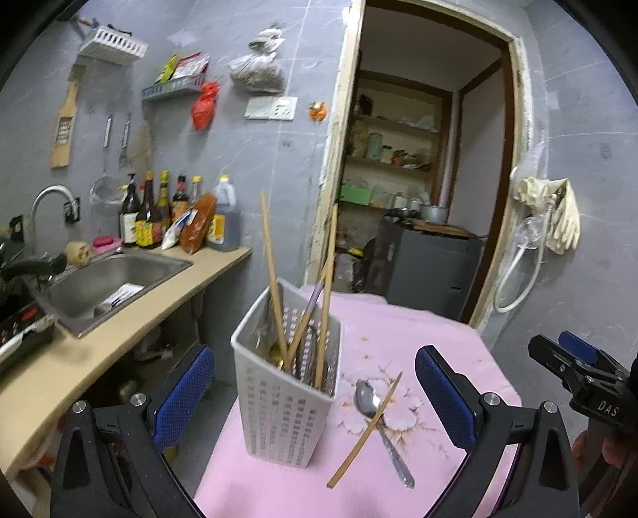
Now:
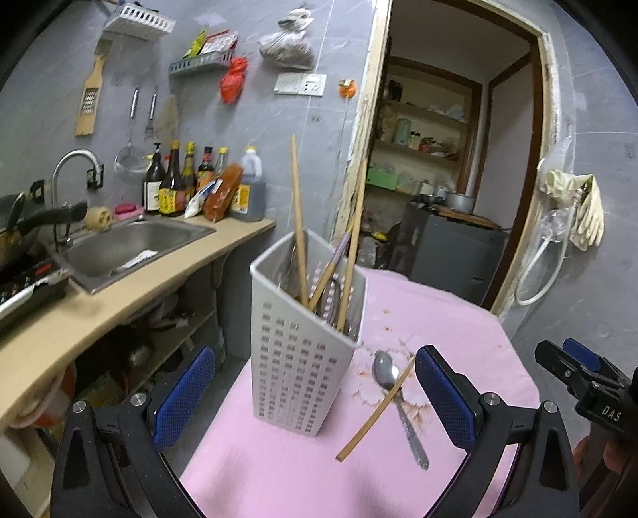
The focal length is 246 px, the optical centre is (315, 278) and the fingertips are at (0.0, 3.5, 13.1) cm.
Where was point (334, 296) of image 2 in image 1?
[311, 341]
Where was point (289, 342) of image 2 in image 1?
[273, 398]
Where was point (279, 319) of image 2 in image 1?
[262, 382]
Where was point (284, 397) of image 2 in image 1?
[273, 436]
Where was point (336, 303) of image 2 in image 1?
[314, 347]
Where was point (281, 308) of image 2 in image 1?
[263, 374]
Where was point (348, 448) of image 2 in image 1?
[337, 475]
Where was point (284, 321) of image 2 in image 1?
[267, 383]
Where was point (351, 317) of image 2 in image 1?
[329, 358]
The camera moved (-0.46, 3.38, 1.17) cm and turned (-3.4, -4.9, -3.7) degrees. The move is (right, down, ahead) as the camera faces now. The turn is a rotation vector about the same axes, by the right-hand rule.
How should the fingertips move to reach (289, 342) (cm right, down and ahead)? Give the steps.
Match in image 1: (273, 398)
Lens distortion: too large to triangulate
Estimated depth ≈ 15.8 cm
Right of the camera = (x − centre x) × depth / focal length = (289 − 315) × 15.8 / 246 = -1.7 cm
Down from the camera = (y − centre y) × depth / focal length = (342 − 278) × 15.8 / 246 = 4.1 cm
Offset = (right, down, depth) − fingertips = (-1.7, 4.1, 15.8) − (0.0, 3.5, 13.1) = (-1.7, 0.6, 2.7) cm
Would the fingertips close on that exact spot? no
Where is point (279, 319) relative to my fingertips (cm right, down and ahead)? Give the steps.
Match in image 1: (262, 382)
Lens distortion: too large to triangulate
Estimated depth ≈ 15.2 cm
Right of the camera = (x − centre x) × depth / focal length = (279 − 315) × 15.2 / 246 = -2.2 cm
Down from the camera = (y − centre y) × depth / focal length = (319 − 278) × 15.2 / 246 = 2.5 cm
Offset = (right, down, depth) − fingertips = (-2.2, 2.5, 15.2) − (0.0, 3.5, 13.1) = (-2.2, -1.0, 2.1) cm
Would the fingertips close on that exact spot? no
